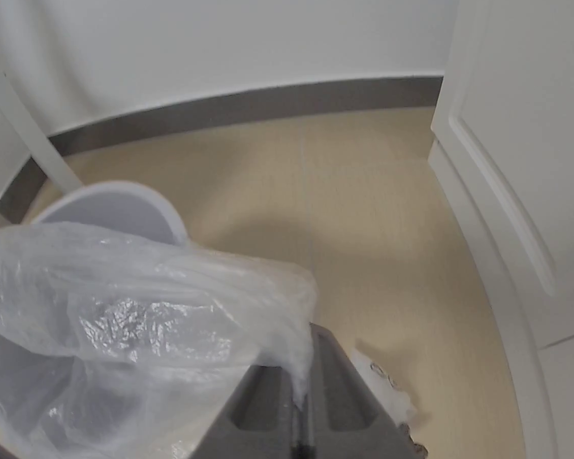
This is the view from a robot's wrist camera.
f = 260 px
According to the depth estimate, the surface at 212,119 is 62.8 cm from the camera.
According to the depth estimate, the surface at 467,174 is 33.5 cm from the camera.
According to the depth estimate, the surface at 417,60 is 49.3 cm from the camera.
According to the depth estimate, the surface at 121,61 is 47.9 cm from the camera.
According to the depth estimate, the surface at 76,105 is 55.8 cm from the camera.
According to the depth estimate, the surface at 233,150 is 59.1 cm from the camera.
